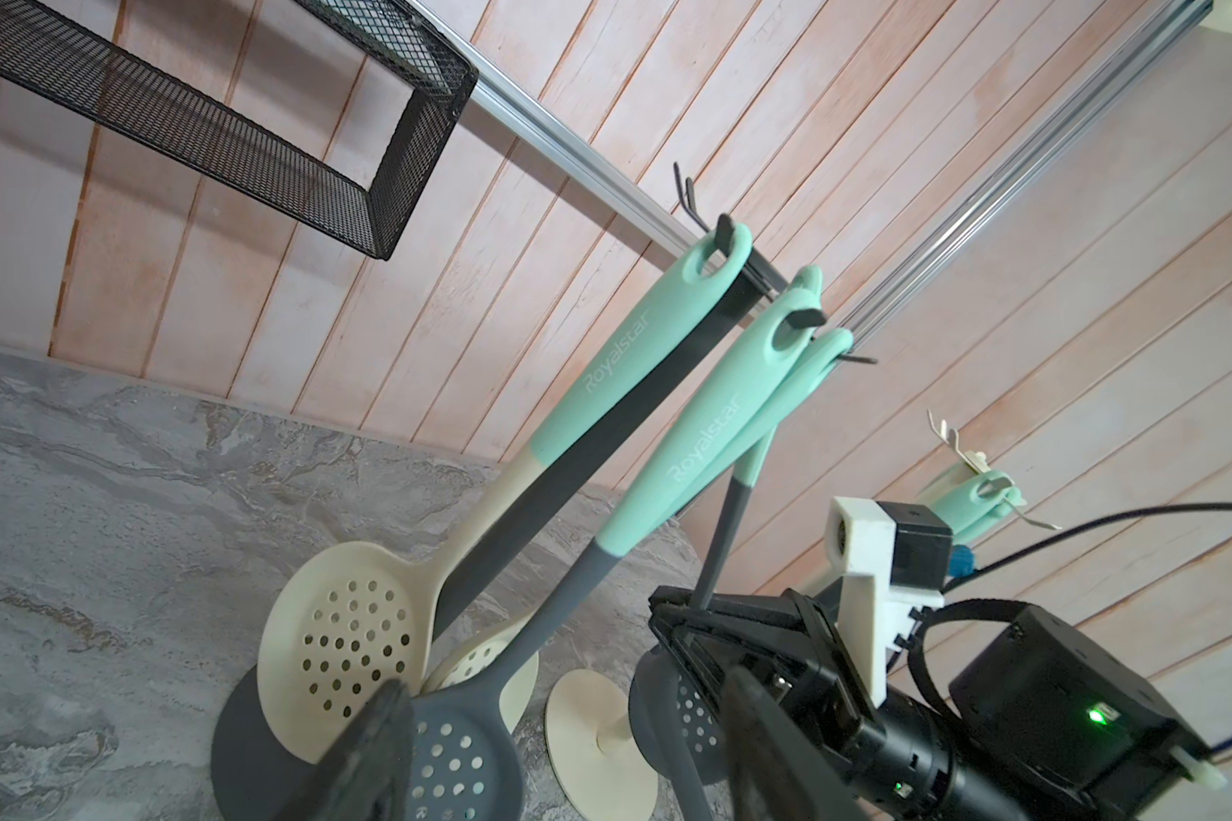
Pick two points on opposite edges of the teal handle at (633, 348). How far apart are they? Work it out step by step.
True size ≈ 11.0 cm
Endpoints: (535, 456), (746, 227)
Size in the image = √((746 - 535)² + (456 - 227)²) = 311 px
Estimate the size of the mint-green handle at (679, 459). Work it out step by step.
True size ≈ 11.0 cm
Endpoints: (607, 551), (813, 292)
Size in the image = √((813 - 607)² + (551 - 292)²) = 331 px
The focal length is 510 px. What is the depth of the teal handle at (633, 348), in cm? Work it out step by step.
Depth = focal length × true size / size in the image = 510 × 11.0 / 311 = 18.0 cm
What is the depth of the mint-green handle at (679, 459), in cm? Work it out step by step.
Depth = focal length × true size / size in the image = 510 × 11.0 / 331 = 16.9 cm
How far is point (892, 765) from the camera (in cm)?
22.2
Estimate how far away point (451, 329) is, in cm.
57.7
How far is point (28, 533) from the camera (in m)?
0.334
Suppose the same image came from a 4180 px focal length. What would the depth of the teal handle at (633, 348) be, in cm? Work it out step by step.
Depth = focal length × true size / size in the image = 4180 × 11.0 / 311 = 147.8 cm
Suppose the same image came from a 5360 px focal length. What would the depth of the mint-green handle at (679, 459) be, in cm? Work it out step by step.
Depth = focal length × true size / size in the image = 5360 × 11.0 / 331 = 178.1 cm
